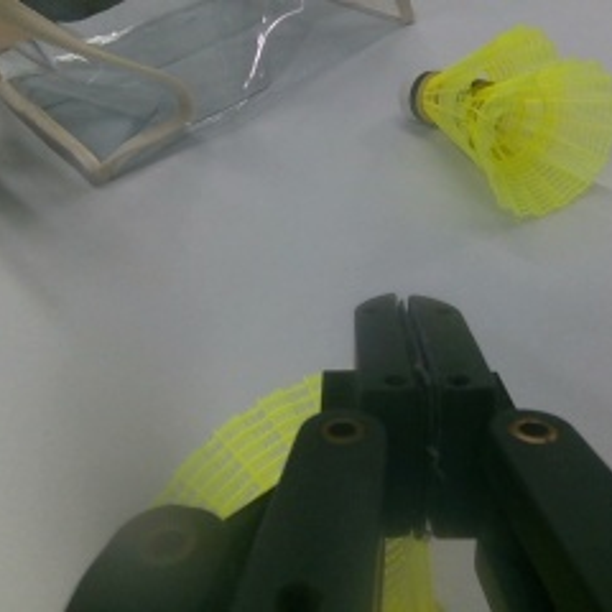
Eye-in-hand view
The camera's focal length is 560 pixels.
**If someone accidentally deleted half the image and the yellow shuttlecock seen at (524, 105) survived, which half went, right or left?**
left

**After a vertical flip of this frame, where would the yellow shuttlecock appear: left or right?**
right

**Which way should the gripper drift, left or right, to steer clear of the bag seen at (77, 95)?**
right

